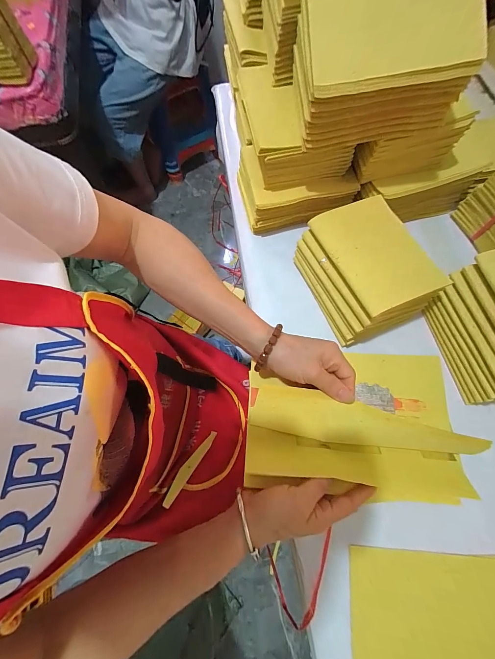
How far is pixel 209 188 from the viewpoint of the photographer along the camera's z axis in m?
1.688

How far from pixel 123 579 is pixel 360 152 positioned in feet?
1.765

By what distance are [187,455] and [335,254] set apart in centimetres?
36.0

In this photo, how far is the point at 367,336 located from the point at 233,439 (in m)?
0.266

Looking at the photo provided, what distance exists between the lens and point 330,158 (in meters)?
0.379

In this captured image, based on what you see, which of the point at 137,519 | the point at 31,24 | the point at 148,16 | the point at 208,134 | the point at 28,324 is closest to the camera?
the point at 28,324

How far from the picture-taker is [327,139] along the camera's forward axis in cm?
33.8

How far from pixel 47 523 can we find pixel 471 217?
61.8 cm

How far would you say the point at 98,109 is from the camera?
125.9 centimetres

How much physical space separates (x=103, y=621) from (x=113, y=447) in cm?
14.5

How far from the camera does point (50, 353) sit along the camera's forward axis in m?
0.169

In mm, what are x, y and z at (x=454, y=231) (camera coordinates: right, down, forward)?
(355, -168, 485)

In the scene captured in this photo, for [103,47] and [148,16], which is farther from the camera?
[103,47]

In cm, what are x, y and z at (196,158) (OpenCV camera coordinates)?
(-30.3, -102.1, 168.8)

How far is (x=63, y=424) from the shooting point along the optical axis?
0.170 metres

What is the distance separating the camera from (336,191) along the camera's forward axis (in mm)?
418

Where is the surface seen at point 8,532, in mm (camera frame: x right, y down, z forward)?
(-122, 104, 144)

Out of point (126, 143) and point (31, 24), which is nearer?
point (31, 24)

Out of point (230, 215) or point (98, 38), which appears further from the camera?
point (230, 215)

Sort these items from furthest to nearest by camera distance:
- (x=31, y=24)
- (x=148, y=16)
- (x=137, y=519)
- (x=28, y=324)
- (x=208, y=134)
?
(x=208, y=134) → (x=148, y=16) → (x=31, y=24) → (x=137, y=519) → (x=28, y=324)

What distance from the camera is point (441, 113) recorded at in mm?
322

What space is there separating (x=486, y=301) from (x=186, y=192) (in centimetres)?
166.5

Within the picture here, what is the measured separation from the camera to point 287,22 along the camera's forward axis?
326mm
